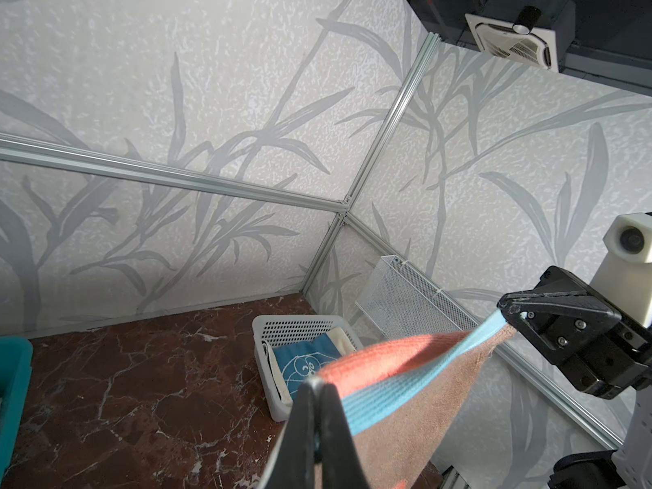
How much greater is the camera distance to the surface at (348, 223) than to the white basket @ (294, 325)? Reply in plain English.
The surface at (348, 223) sits 21.0 cm further back.
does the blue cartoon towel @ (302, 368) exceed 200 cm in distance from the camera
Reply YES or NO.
NO.
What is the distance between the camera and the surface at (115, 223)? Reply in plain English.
That's 57.9 cm.
